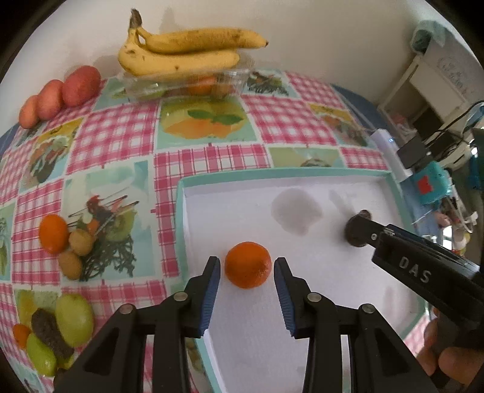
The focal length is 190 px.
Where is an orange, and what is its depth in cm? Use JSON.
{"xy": [248, 264], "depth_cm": 12.3}
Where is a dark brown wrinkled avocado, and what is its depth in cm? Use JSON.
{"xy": [359, 243], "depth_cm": 16.5}
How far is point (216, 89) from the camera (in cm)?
21.4
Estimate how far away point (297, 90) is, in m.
0.295
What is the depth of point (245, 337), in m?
0.129
